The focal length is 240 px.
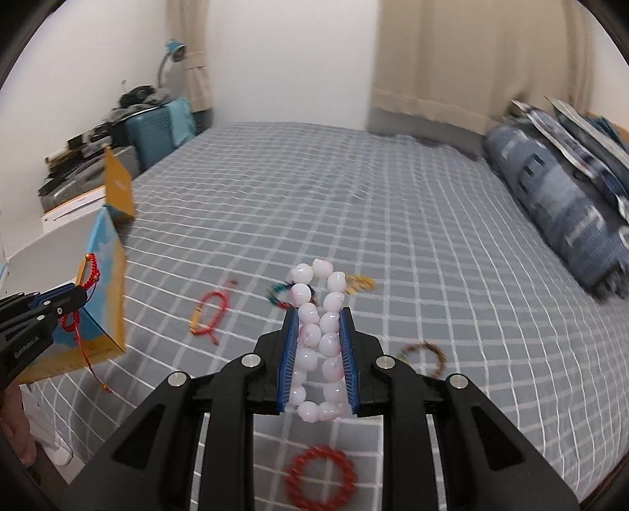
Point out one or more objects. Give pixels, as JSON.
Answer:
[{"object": "pink-white bead bracelet", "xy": [319, 333]}, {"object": "red bead bracelet", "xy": [319, 475]}, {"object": "red cord bracelet", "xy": [210, 313]}, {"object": "box", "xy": [106, 282]}]

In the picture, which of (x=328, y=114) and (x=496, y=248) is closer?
(x=496, y=248)

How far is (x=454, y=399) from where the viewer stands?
5.3 cm

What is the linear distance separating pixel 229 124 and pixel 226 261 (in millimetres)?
1028

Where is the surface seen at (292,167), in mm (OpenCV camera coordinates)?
(-94, -295, 765)

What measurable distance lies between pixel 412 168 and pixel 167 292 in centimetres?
83.7

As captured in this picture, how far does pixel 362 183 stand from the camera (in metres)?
0.692

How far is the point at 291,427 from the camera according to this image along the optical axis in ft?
0.667

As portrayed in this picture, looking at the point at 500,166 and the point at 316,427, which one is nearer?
the point at 316,427

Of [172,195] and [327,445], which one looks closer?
[327,445]

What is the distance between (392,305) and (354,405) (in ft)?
0.961

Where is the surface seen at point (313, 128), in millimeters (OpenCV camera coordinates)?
(-34, -584, 1006)

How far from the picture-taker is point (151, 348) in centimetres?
24.8

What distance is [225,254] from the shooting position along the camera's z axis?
406 millimetres

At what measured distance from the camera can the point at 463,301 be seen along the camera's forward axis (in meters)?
0.346

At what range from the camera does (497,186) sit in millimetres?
764

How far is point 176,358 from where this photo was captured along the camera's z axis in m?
0.245

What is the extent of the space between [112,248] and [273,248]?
0.304m
